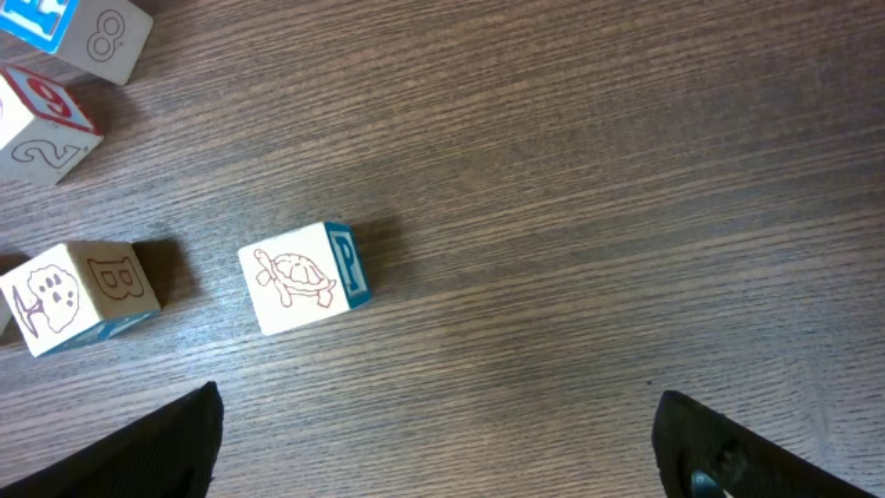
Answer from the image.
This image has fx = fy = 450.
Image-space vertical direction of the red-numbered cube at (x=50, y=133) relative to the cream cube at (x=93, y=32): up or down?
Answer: Down
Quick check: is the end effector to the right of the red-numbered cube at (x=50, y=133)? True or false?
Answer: True
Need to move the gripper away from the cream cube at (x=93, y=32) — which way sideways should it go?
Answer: Right
